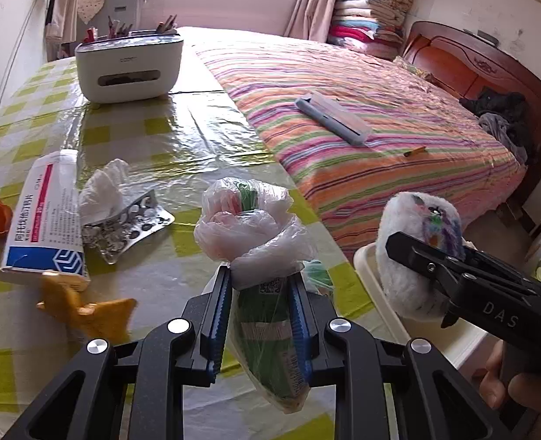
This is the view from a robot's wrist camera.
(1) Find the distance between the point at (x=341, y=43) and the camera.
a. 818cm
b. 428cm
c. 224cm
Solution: c.
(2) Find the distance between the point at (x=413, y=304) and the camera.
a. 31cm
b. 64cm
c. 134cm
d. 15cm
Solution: d.
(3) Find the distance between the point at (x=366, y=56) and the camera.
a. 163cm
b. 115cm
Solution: a.
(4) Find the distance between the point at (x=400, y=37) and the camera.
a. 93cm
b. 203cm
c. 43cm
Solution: b.
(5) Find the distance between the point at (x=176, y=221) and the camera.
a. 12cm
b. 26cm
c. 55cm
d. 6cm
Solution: b.
